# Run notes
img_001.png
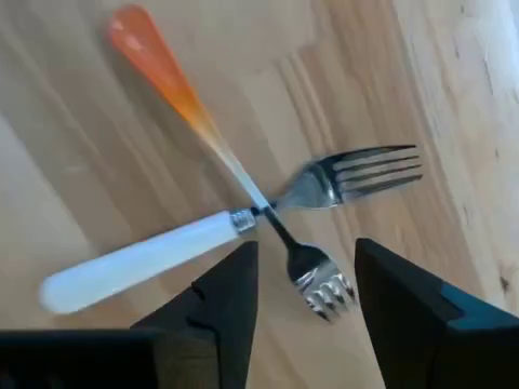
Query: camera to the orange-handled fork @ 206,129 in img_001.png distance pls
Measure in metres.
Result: 0.151 metres
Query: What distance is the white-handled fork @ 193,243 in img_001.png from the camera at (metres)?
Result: 0.155 metres
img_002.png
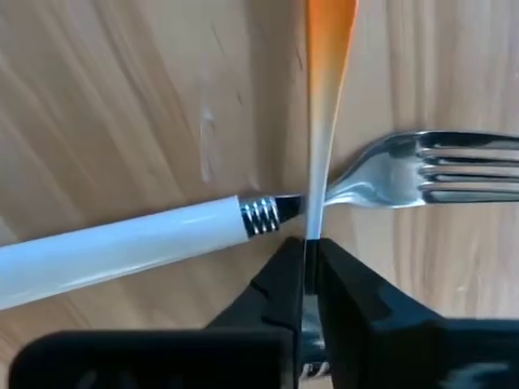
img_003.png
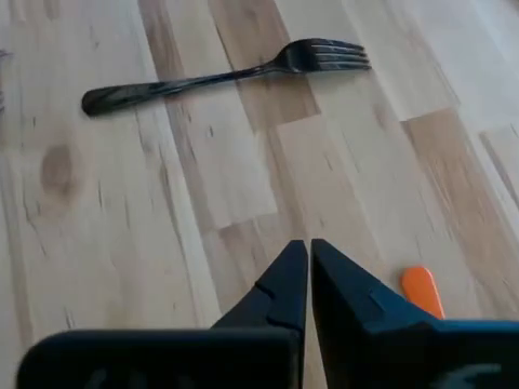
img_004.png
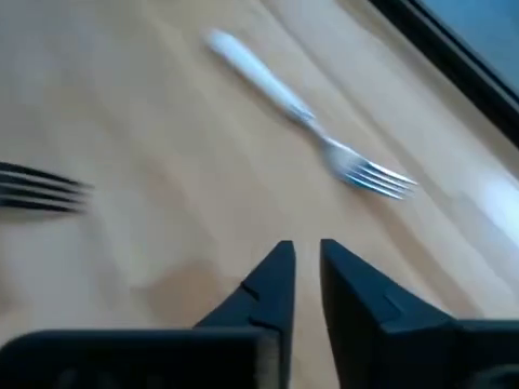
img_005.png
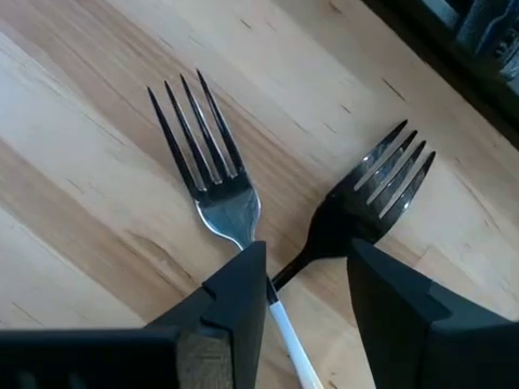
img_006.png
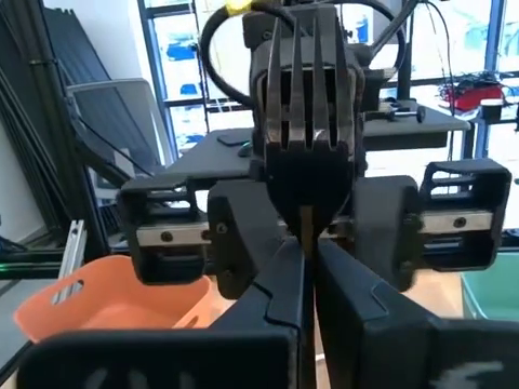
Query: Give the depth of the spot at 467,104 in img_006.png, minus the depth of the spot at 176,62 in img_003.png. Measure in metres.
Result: 1.913 metres
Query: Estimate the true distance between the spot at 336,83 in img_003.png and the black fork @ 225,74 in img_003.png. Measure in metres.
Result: 0.069 metres
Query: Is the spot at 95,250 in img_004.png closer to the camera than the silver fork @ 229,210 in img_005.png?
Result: no
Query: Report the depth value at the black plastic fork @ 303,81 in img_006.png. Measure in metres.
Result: 0.104 metres
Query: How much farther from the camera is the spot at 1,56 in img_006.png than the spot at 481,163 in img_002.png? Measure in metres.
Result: 2.273 metres
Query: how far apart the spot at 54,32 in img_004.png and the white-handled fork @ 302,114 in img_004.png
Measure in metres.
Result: 0.176 metres
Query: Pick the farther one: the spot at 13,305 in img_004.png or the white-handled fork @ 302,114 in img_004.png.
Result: the white-handled fork @ 302,114 in img_004.png
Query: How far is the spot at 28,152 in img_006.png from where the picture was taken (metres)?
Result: 2.627 metres
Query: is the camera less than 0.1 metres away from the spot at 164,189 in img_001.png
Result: no
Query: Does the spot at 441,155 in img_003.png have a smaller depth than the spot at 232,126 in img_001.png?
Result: no
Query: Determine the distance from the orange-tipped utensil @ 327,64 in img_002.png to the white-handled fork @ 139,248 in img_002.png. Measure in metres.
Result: 0.067 metres
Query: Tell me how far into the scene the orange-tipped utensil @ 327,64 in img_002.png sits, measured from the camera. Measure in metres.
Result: 0.084 metres
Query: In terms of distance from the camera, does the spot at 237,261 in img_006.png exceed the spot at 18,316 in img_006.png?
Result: no
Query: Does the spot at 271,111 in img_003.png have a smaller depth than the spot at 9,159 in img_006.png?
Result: yes
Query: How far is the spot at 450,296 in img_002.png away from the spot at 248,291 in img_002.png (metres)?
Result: 0.103 metres
